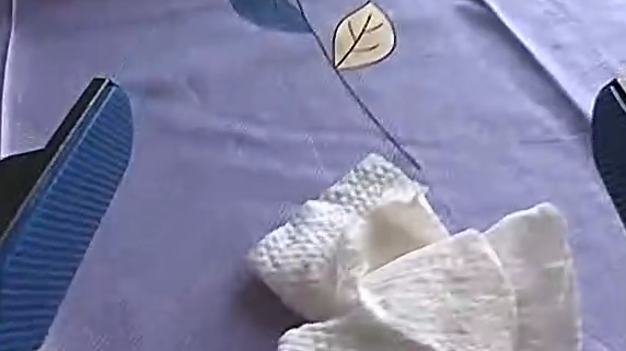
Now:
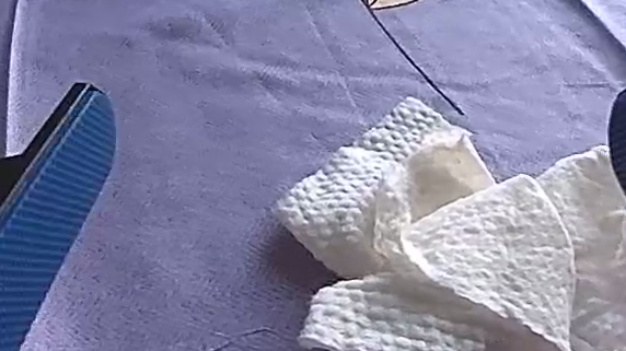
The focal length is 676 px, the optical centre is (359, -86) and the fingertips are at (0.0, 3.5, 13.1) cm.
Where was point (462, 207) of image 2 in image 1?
[414, 259]
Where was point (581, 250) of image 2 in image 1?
[523, 298]
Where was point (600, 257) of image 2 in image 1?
[541, 303]
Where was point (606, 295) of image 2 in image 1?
[547, 337]
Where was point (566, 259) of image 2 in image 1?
[508, 306]
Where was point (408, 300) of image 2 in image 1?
[364, 341]
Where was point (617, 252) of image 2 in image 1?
[558, 298]
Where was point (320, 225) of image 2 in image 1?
[287, 273]
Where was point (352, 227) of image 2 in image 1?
[316, 275]
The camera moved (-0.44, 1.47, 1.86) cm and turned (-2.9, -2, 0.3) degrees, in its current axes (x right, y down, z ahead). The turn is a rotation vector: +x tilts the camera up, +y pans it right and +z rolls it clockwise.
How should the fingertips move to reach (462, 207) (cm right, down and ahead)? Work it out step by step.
Same point in image 1: (414, 259)
Lens distortion: too large to triangulate
Estimated depth ≈ 16.3 cm
Right of the camera ≈ 2.7 cm
Down from the camera ≈ 7.6 cm
From the fingertips = (right, down, depth) − fingertips = (2.7, 7.6, 16.3) − (0.0, 3.5, 13.1) = (2.7, 4.1, 3.2) cm
Between the fingers? no
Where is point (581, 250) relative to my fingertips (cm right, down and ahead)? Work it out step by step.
Same point in image 1: (523, 298)
Lens distortion: too large to triangulate
Estimated depth ≈ 15.6 cm
Right of the camera ≈ 5.9 cm
Down from the camera ≈ 8.9 cm
From the fingertips = (right, down, depth) − fingertips = (5.9, 8.9, 15.6) − (0.0, 3.5, 13.1) = (5.9, 5.4, 2.5) cm
Between the fingers? no
